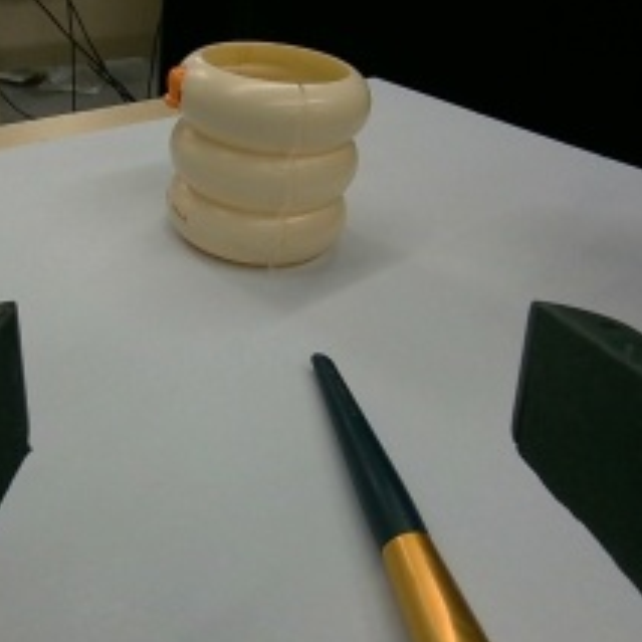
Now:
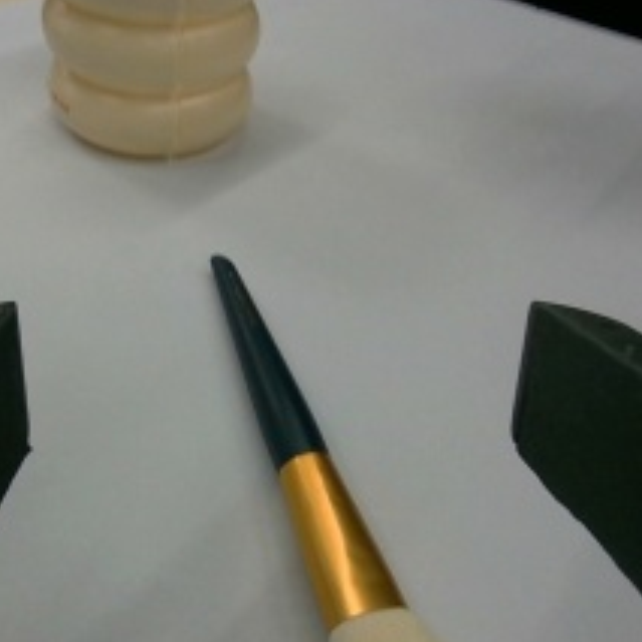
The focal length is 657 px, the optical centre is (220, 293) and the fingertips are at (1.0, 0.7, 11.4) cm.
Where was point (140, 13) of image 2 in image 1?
[258, 143]
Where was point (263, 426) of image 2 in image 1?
[364, 504]
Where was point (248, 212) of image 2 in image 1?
[344, 318]
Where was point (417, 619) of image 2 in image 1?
out of view
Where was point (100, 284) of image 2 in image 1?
[211, 372]
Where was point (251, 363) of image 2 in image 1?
[354, 451]
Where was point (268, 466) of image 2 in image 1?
[366, 536]
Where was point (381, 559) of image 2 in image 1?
[481, 631]
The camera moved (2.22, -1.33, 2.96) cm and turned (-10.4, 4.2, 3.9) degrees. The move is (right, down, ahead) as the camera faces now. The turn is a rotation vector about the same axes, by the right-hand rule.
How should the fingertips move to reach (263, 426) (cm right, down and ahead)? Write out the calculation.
Match in image 1: (364, 504)
Lens distortion: small
Corrected for the turn = (364, 504) rotated by (10.4, -4.2, -3.9) degrees = (319, 369)
Shift in y = 369 - 426 = -57 px
Pixels from centre = 369 - 293 = 76 px
Depth = (focal length × move down - pixels from centre × move ahead) / shift = (657 × (-1.33) - 76 × 2.96) / (-57) = (-873.81 - 224.96) / (-57) = -1098.77 / (-57) = 19.3 cm
Right of the camera = (x - centre x) × depth / focal length = (263 - 220) × 19.3 / 657 = 1.3 cm
Down from the camera = (y - centre y) × depth / focal length = (426 - 293) × 19.3 / 657 = 3.9 cm
From the fingertips = (right, down, depth) - fingertips = (1.3, 3.9, 19.3) - (1.0, 0.7, 11.4) = (0.3, 3.2, 7.9) cm
Would closing now pinch that exact spot? no
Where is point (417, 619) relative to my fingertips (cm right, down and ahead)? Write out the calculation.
Match in image 1: out of view, so can't triangulate
Depth ≈ 15.8 cm
Right of the camera = (x - centre x) × depth / focal length = (417 - 220) × 15.8 / 657 = 4.7 cm
Down from the camera = (y - centre y) × depth / focal length = (619 - 293) × 15.8 / 657 = 7.8 cm
From the fingertips = (right, down, depth) - fingertips = (4.7, 7.8, 15.8) - (1.0, 0.7, 11.4) = (3.7, 7.1, 4.4) cm
Would closing now pinch that exact spot? no
